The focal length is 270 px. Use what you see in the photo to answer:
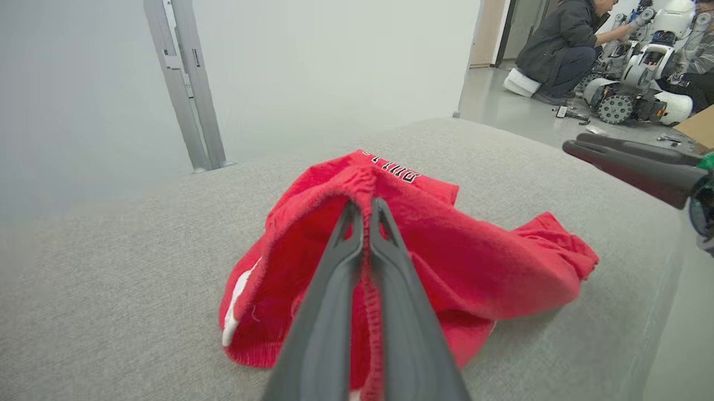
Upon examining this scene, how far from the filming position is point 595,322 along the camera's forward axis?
223 mm

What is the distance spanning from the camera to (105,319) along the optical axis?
7.39 inches

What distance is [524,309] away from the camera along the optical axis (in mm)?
185

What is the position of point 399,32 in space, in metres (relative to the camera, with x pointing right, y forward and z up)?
(0.129, 0.828, 0.484)

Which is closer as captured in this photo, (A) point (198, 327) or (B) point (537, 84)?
(A) point (198, 327)

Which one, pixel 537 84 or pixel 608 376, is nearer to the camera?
pixel 608 376

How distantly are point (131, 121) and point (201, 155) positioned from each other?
0.150 m

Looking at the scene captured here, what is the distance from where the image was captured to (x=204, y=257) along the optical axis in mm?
240

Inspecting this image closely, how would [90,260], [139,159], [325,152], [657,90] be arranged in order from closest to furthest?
[90,260]
[325,152]
[139,159]
[657,90]

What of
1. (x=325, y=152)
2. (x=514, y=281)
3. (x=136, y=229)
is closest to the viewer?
(x=514, y=281)

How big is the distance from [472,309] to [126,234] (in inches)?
12.55

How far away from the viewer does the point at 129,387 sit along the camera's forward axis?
155mm

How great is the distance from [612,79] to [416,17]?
7.916 feet

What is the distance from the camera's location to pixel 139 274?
22.1cm

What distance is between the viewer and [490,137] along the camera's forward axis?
54.1cm

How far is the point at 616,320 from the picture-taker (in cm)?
22.6

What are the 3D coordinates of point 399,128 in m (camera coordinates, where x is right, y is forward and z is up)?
(0.088, 0.570, 0.129)

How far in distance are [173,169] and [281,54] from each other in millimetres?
373

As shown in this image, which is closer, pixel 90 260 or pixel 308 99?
pixel 90 260

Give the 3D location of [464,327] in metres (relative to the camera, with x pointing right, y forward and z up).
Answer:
(0.074, 0.186, -0.095)

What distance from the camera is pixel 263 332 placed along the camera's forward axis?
171 millimetres

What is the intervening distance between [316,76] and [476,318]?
0.702 m

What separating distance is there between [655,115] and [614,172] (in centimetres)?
266.5
